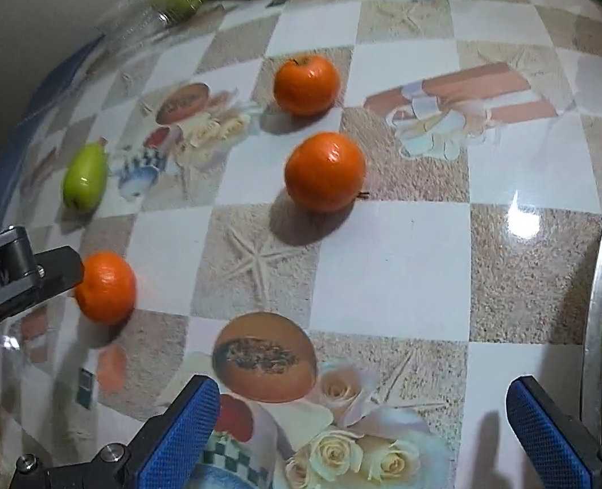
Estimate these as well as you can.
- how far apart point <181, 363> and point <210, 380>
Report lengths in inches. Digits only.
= 2.7
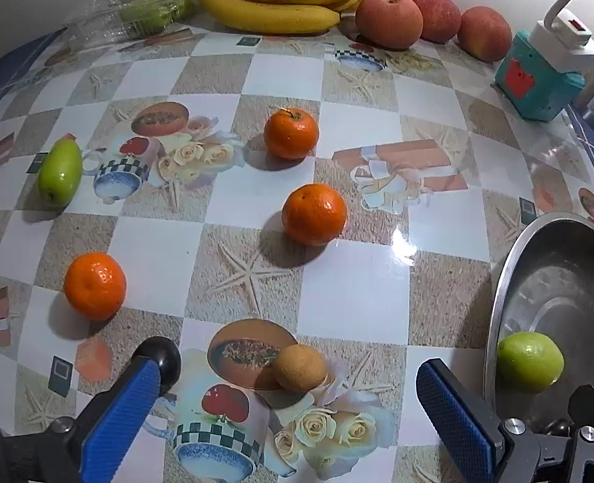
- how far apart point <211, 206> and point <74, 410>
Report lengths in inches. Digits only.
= 6.6
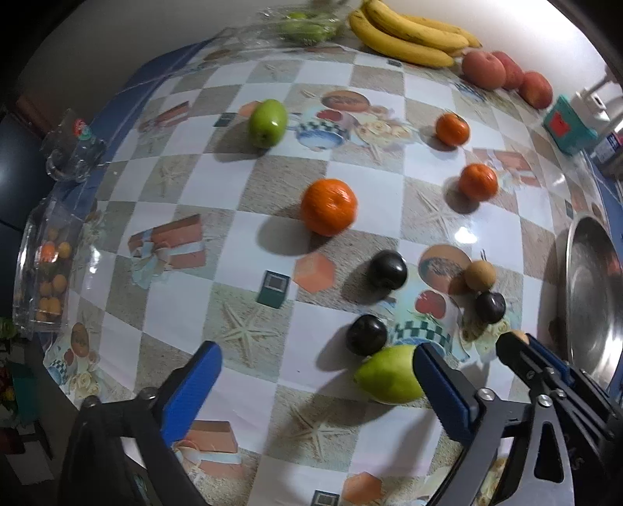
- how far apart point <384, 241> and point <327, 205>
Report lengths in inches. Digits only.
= 2.2
